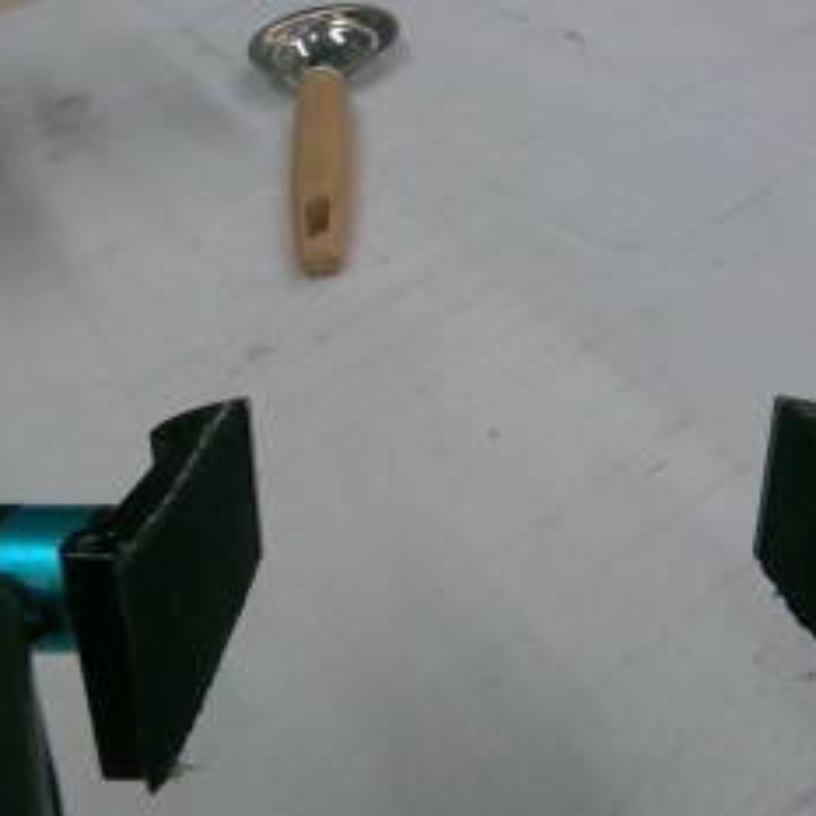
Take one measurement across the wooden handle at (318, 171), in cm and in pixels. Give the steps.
True size ≈ 2.1 cm
Edges: (295, 171), (351, 171)
Apparent size = 351 - 295 = 56 px
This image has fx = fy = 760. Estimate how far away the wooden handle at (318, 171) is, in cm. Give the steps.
Distance from the camera = focal length × true size / apparent size = 760 × 2.1 / 56 = 28.5 cm
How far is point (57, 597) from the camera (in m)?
0.070
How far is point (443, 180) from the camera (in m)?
0.295
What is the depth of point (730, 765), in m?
0.148
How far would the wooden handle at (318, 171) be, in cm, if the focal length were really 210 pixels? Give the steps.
Distance from the camera = focal length × true size / apparent size = 210 × 2.1 / 56 = 7.9 cm
